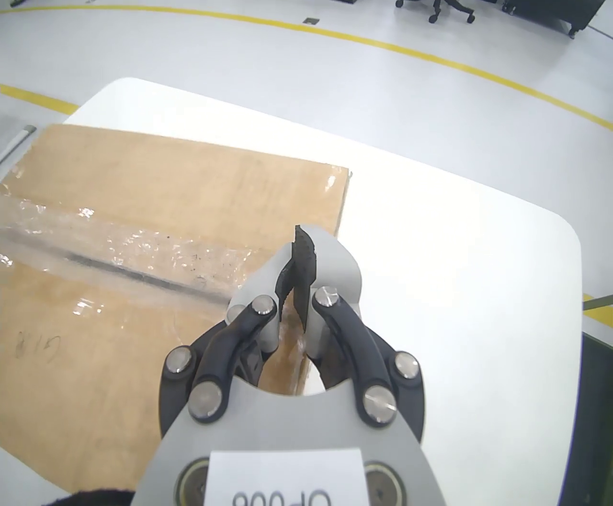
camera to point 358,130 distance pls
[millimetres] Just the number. 1266
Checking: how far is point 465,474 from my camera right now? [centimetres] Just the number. 21.8
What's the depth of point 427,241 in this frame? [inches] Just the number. 12.8
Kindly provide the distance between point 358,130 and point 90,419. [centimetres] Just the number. 143.6
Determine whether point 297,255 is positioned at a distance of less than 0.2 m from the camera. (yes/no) Yes
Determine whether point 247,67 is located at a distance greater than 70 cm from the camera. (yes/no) Yes
